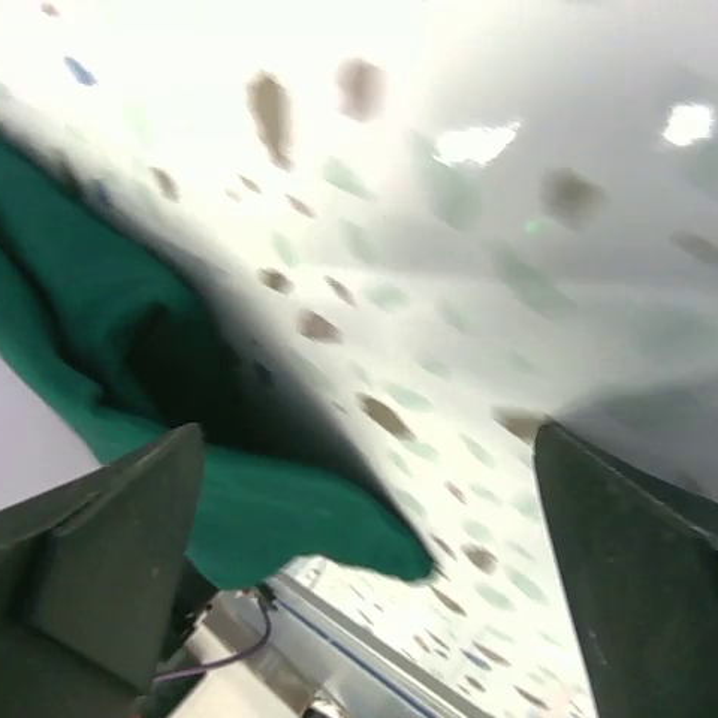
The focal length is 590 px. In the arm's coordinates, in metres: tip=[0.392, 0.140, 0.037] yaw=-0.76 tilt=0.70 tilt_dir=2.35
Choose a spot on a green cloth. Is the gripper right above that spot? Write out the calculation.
Green cloth: at (100, 328)
Where the gripper would land: (436, 372)
Offset right in the image: about -0.122 m
Offset up in the image: about -0.030 m (as if seen from straight overhead; perspective puts the point's pixel above the landing spot)
Image right, in the arm's axes = (cos(yaw), sin(yaw)) = (cos(-0.76), sin(-0.76)) = (0.725, -0.689)
Image up, in the arm's axes = (-sin(yaw), cos(yaw)) = (0.689, 0.725)
Move = offset right * image right + offset up * image up = -0.122 * (0.725, -0.689) + (-0.030) * (0.689, 0.725) = (-0.109, 0.062) m
Goal = tip + move = (0.392, 0.140) + (-0.109, 0.062) = (0.283, 0.202) m
Length of the move = sqrt((-0.109)^2 + 0.062^2) = 0.125 m
Lined up (within 0.02 m)? 0.125 >= 0.02, so no
